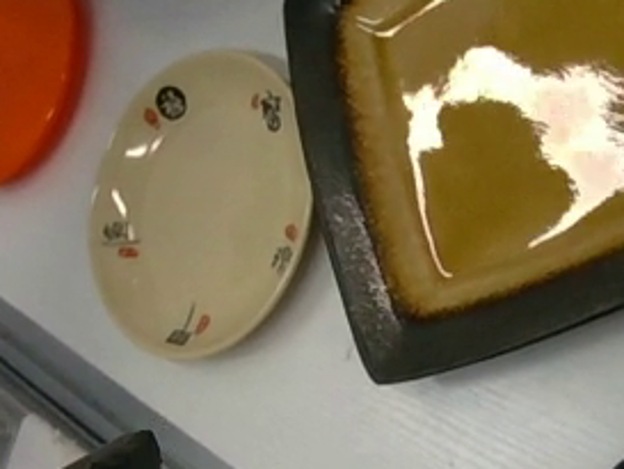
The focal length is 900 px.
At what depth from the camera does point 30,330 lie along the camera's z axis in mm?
537

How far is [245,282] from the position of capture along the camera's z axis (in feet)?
1.418

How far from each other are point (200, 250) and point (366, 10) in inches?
5.63

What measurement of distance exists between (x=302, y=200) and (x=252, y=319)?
0.058 metres

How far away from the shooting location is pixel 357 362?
0.386m

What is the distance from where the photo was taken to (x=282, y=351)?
414 millimetres

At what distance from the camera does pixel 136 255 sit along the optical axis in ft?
1.578

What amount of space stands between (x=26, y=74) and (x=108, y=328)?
0.173 m

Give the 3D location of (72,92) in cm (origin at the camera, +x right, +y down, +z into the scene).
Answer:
(-13.4, -7.9, 54.1)

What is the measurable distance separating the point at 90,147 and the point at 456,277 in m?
0.261

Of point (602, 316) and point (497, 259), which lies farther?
point (497, 259)

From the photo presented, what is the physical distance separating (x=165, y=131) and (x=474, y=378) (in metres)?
0.221

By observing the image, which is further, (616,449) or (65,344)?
(65,344)

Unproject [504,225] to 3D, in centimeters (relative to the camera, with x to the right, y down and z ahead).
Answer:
(7.5, -0.3, 34.5)

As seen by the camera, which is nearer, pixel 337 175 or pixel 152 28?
pixel 337 175

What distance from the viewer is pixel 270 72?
17.00 inches

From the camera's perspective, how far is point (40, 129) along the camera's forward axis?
544 millimetres

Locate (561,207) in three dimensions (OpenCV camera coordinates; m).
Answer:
(0.093, -0.010, 0.331)

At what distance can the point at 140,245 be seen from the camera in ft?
1.578

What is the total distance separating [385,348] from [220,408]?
116 millimetres

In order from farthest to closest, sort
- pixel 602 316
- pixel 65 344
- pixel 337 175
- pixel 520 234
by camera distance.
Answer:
pixel 65 344, pixel 337 175, pixel 520 234, pixel 602 316

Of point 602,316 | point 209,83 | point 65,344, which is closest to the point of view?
point 602,316

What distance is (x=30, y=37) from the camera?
0.571 m
